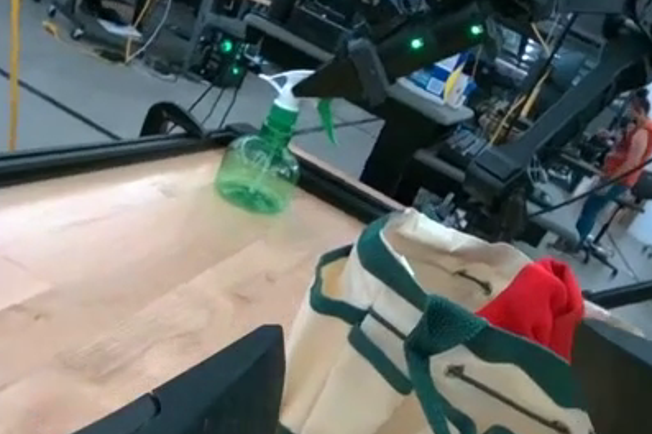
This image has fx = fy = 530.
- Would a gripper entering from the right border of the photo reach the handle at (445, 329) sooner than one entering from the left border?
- Yes.
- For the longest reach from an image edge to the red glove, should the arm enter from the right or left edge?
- Left.
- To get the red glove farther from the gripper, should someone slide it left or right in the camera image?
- Right.
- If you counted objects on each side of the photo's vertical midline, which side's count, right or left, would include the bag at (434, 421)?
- Right.
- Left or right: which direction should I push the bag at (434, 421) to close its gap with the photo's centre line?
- Left.
